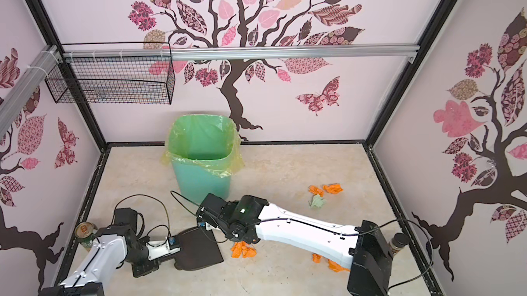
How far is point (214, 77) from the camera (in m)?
1.043
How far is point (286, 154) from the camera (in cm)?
120.5
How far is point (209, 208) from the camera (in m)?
0.616
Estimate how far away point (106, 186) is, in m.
1.092
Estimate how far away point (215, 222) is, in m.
0.614
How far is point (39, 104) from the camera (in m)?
0.854
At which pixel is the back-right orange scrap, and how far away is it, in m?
(335, 188), 1.078 m
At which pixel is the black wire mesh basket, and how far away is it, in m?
(145, 79), 0.814 m
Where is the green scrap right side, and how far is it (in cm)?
(317, 201), 103.0 cm
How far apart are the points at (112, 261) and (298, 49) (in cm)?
85.5
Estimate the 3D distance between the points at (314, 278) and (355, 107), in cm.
71.4
